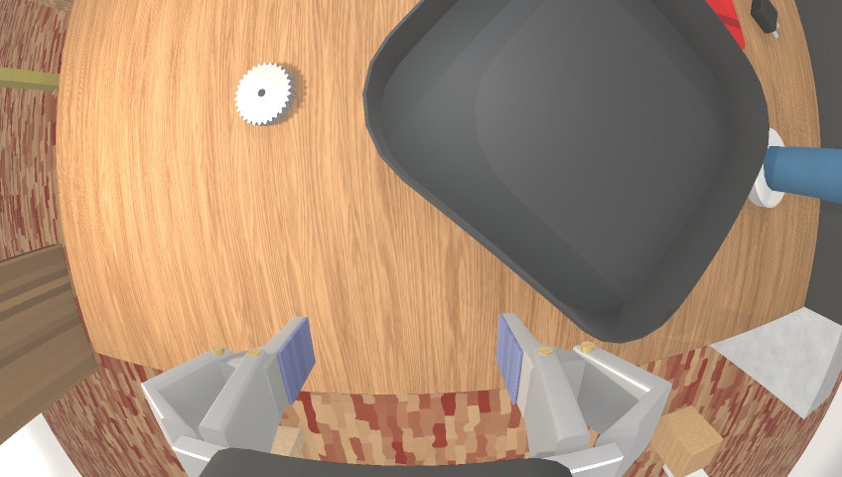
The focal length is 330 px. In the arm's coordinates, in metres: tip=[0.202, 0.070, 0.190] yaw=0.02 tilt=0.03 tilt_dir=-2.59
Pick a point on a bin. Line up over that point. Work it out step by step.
Bin: pixel (576, 142)
Where the gripper would land: (416, 259)
Error right in the image ≈ 0.129 m
Error up in the image ≈ 0.090 m
Image right, in the arm's axes = (cos(yaw), sin(yaw)) = (cos(0.02), sin(0.02)) = (1.000, 0.020)
Image up, in the arm's axes = (-sin(yaw), cos(yaw)) = (-0.020, 1.000)
Move = error right × image right + error up × image up = 0.129 × (1.000, 0.020) + 0.090 × (-0.020, 1.000) = (0.127, 0.093) m
Goal = tip + move = (0.202, 0.070) + (0.127, 0.093) = (0.329, 0.163) m
Length of the move = √(0.127² + 0.093²) = 0.157 m
Lined up to begin with (within 0.02 m)? 0.157 ≥ 0.02, so no
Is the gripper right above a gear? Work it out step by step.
Gear: pixel (262, 85)
Where the gripper would land: (416, 259)
Error right in the image ≈ -0.117 m
Error up in the image ≈ 0.145 m
Image right, in the arm's axes = (cos(yaw), sin(yaw)) = (cos(0.02), sin(0.02)) = (1.000, 0.020)
Image up, in the arm's axes = (-sin(yaw), cos(yaw)) = (-0.020, 1.000)
Move = error right × image right + error up × image up = -0.117 × (1.000, 0.020) + 0.145 × (-0.020, 1.000) = (-0.120, 0.143) m
Goal = tip + move = (0.202, 0.070) + (-0.120, 0.143) = (0.082, 0.213) m
Length of the move = √((-0.120)² + 0.143²) = 0.187 m
Lined up (within 0.02 m)? 0.187 ≥ 0.02, so no
